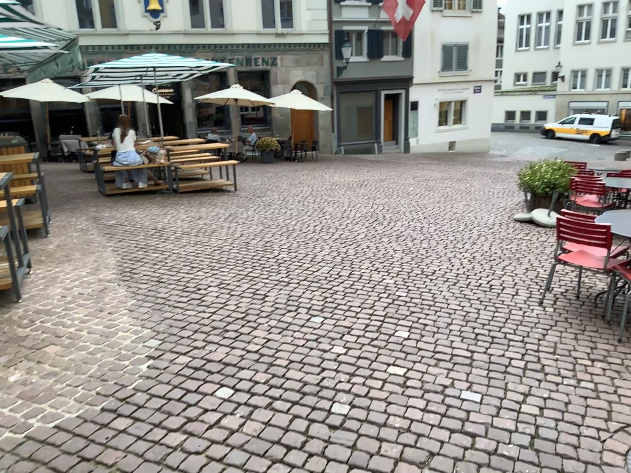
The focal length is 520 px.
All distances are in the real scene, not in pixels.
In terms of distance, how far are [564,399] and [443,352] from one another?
779mm

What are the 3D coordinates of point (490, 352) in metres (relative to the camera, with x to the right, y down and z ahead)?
(1.19, 0.76, 3.46)

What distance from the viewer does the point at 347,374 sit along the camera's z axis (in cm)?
310

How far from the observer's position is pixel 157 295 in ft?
14.3

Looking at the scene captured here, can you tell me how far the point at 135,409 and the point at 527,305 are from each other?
10.5ft

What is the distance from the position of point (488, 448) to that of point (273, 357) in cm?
140

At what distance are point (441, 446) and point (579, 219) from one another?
2.36 meters

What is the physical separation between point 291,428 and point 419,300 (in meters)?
2.22

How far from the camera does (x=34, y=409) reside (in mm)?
2654

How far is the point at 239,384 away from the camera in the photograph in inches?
116

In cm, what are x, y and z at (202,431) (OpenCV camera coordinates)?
(-51, 92, 248)

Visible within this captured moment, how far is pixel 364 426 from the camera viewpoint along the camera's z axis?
8.40 ft

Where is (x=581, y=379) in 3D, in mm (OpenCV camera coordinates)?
(1623, 853, 3129)

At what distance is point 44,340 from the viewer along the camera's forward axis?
3463mm

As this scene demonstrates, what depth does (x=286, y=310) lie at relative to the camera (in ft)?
13.6

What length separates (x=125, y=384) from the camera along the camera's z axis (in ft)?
9.49

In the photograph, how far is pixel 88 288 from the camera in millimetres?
4504

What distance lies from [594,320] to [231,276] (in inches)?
122
